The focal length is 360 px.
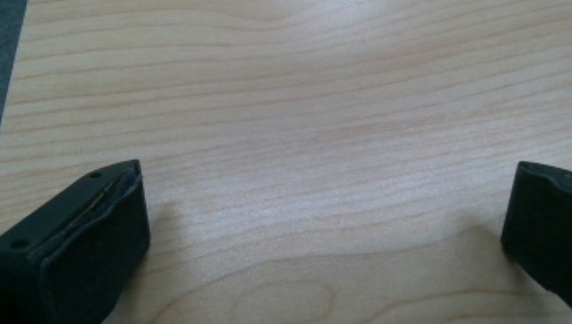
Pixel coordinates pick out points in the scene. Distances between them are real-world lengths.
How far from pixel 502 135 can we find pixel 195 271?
99mm

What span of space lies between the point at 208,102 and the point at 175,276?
5.4 cm

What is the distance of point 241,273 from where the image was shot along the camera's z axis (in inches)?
3.69

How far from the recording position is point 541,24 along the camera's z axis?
0.129m

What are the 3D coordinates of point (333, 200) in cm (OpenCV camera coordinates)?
(1.3, 1.1, 10.2)

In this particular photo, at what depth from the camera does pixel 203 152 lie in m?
0.108

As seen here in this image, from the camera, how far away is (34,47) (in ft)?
0.409

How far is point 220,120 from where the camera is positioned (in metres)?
0.113

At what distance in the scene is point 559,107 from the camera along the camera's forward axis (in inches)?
4.50

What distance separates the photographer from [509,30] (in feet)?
0.420

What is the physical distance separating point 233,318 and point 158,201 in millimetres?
38

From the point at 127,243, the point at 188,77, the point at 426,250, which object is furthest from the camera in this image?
the point at 188,77

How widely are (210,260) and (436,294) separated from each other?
5.9 centimetres

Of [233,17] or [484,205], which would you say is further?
[233,17]

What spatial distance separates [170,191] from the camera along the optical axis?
0.339 feet

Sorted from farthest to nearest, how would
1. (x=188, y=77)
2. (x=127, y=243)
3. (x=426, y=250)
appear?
1. (x=188, y=77)
2. (x=426, y=250)
3. (x=127, y=243)

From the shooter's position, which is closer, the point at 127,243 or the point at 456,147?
the point at 127,243

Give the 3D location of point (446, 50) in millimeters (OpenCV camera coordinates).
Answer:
(55, -38, 124)

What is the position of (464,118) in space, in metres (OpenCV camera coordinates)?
(0.056, -0.014, 0.113)

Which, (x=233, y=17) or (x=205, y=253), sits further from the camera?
(x=233, y=17)

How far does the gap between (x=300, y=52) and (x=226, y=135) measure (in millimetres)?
40

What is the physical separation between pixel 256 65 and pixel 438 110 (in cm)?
6.1

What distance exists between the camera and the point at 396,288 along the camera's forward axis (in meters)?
0.092
